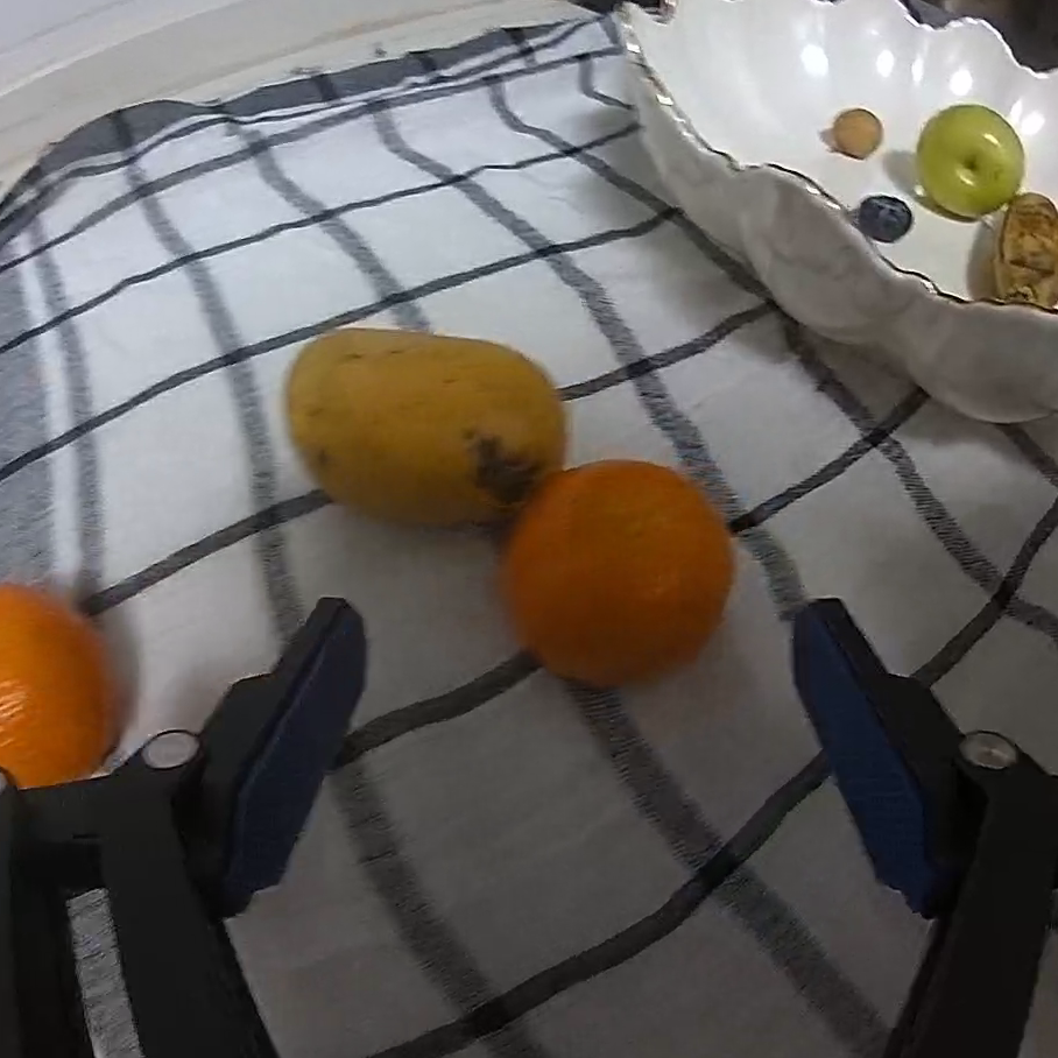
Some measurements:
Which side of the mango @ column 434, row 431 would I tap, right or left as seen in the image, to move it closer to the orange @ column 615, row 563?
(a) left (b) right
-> (a)
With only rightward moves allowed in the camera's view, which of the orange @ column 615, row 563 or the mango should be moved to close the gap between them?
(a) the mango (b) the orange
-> (a)
